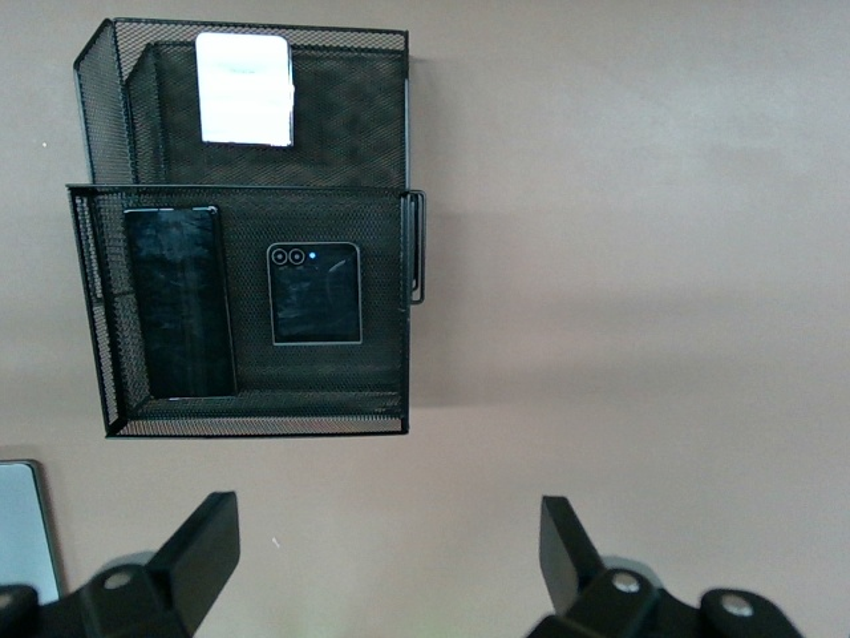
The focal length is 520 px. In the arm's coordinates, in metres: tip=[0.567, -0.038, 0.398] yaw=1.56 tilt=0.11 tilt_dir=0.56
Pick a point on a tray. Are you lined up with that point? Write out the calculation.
Tray: at (239, 190)
Spot straight below the gripper: (393, 326)
Offset right in the picture ≈ -0.114 m
Offset up in the picture ≈ 0.111 m
Picture right, in the arm's axes = (cos(yaw), sin(yaw)) = (cos(1.56), sin(1.56)) = (0.011, 1.000)
Picture up, in the arm's axes = (-sin(yaw), cos(yaw)) = (-1.000, 0.011)
Move = offset right · picture right + offset up · picture up = -0.114 · (0.011, 1.000) + 0.111 · (-1.000, 0.011) = (-0.112, -0.113) m
Goal = tip + move = (0.567, -0.038) + (-0.112, -0.113) = (0.455, -0.151) m
Length of the move = √((-0.112)² + (-0.113)²) = 0.159 m
Lined up (within 0.02 m)? 0.159 ≥ 0.02, so no
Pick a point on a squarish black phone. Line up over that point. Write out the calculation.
Squarish black phone: at (315, 294)
Spot straight below the gripper: (393, 326)
Offset right in the picture ≈ -0.060 m
Offset up in the picture ≈ 0.030 m
Picture right, in the arm's axes = (cos(yaw), sin(yaw)) = (cos(1.56), sin(1.56)) = (0.011, 1.000)
Picture up, in the arm's axes = (-sin(yaw), cos(yaw)) = (-1.000, 0.011)
Move = offset right · picture right + offset up · picture up = -0.060 · (0.011, 1.000) + 0.030 · (-1.000, 0.011) = (-0.031, -0.060) m
Goal = tip + move = (0.567, -0.038) + (-0.031, -0.060) = (0.536, -0.098) m
Length of the move = √((-0.031)² + (-0.060)²) = 0.068 m
Lined up to begin with (within 0.02 m)? 0.068 ≥ 0.02, so no
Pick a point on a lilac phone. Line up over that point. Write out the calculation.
Lilac phone: at (243, 91)
Spot straight below the gripper: (393, 326)
Offset right in the picture ≈ -0.120 m
Offset up in the picture ≈ 0.194 m
Picture right, in the arm's axes = (cos(yaw), sin(yaw)) = (cos(1.56), sin(1.56)) = (0.011, 1.000)
Picture up, in the arm's axes = (-sin(yaw), cos(yaw)) = (-1.000, 0.011)
Move = offset right · picture right + offset up · picture up = -0.120 · (0.011, 1.000) + 0.194 · (-1.000, 0.011) = (-0.195, -0.118) m
Goal = tip + move = (0.567, -0.038) + (-0.195, -0.118) = (0.372, -0.156) m
Length of the move = √((-0.195)² + (-0.118)²) = 0.228 m
Lined up to begin with (within 0.02 m)? 0.228 ≥ 0.02, so no
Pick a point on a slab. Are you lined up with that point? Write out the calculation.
Slab: at (179, 302)
Spot straight below the gripper: (393, 326)
Offset right in the picture ≈ -0.167 m
Offset up in the picture ≈ 0.025 m
Picture right, in the arm's axes = (cos(yaw), sin(yaw)) = (cos(1.56), sin(1.56)) = (0.011, 1.000)
Picture up, in the arm's axes = (-sin(yaw), cos(yaw)) = (-1.000, 0.011)
Move = offset right · picture right + offset up · picture up = -0.167 · (0.011, 1.000) + 0.025 · (-1.000, 0.011) = (-0.027, -0.167) m
Goal = tip + move = (0.567, -0.038) + (-0.027, -0.167) = (0.540, -0.205) m
Length of the move = √((-0.027)² + (-0.167)²) = 0.169 m
Lined up (within 0.02 m)? 0.169 ≥ 0.02, so no
